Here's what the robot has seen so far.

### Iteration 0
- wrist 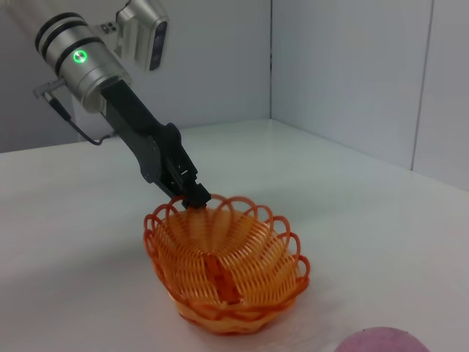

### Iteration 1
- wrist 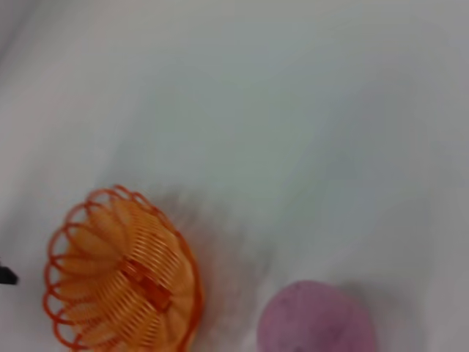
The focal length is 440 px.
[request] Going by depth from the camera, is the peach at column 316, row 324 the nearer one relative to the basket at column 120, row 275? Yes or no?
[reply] Yes.
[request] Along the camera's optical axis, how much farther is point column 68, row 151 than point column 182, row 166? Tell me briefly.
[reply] Just about 110 mm.
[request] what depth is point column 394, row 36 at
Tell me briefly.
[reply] Point column 394, row 36 sits about 336 mm away.
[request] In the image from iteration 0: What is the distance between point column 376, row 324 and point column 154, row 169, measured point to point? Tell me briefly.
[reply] 224 mm or so.
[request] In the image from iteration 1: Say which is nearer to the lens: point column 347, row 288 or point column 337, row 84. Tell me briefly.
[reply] Point column 347, row 288 is closest.
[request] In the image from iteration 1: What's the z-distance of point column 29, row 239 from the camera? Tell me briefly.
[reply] 481 mm, roughly.
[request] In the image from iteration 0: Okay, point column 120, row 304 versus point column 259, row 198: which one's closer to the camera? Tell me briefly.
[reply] Point column 120, row 304 is nearer the lens.
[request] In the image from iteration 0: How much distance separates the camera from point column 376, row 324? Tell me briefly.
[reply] Depth: 317 mm.
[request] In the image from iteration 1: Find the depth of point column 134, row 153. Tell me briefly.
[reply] 446 mm from the camera.
